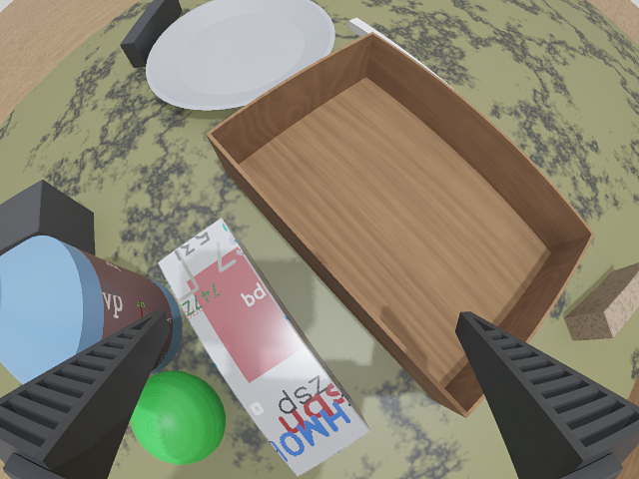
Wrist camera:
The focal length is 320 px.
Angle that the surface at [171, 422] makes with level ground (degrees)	21
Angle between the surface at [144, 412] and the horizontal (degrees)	22
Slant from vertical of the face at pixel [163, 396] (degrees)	53
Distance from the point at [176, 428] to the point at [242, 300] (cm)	8
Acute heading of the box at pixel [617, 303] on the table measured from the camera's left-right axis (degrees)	25
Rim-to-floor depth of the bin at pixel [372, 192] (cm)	5
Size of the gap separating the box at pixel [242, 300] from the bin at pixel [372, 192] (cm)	2
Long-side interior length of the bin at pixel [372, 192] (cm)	21
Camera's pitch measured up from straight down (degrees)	17
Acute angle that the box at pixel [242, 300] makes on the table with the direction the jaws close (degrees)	55
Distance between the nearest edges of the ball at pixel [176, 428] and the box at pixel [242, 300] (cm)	2
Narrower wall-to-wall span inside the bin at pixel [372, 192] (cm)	14
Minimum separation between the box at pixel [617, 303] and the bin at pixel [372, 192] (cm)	4
